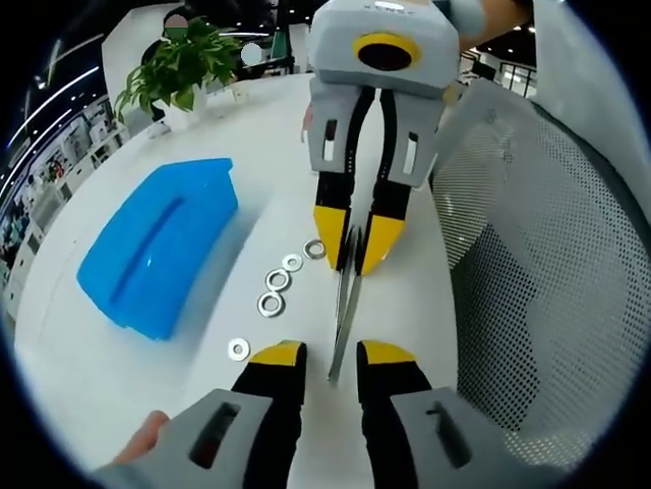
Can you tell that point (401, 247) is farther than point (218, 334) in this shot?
Yes

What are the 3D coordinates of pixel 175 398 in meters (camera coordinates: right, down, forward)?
(-0.106, 0.105, 0.090)

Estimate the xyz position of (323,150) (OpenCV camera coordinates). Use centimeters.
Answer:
(-0.3, -5.8, 12.2)

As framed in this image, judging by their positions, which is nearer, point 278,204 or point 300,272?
point 300,272

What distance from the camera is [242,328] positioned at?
0.425 ft

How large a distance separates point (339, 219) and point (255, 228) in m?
0.09

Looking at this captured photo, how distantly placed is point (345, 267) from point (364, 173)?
13.6cm

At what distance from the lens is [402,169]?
11.3 centimetres

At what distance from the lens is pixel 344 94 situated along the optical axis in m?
0.10

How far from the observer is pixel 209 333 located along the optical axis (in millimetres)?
125

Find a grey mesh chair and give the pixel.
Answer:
[549,286]

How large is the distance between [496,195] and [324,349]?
8.91 inches

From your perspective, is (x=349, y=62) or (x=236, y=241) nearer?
(x=349, y=62)

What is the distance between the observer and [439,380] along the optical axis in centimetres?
10.4

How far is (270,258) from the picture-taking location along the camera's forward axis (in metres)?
0.17

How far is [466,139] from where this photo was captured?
0.21 m

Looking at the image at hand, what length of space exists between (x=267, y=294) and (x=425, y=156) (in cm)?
13.6

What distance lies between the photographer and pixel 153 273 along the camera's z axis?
0.10 m
